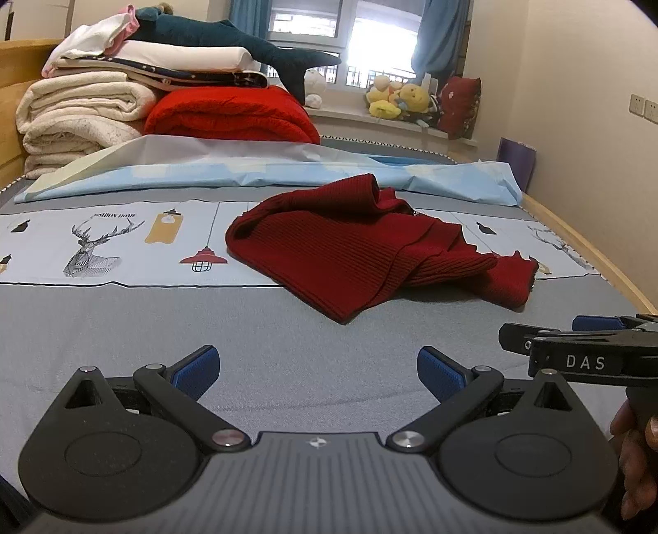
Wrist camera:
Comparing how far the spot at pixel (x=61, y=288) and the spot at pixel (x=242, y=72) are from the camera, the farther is the spot at pixel (x=242, y=72).
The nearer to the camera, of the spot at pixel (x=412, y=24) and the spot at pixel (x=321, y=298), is the spot at pixel (x=321, y=298).
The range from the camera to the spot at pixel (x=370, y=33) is 1692 millimetres.
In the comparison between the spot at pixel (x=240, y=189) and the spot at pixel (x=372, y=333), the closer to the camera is the spot at pixel (x=372, y=333).
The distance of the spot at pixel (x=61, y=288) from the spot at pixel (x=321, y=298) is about 418 millimetres.
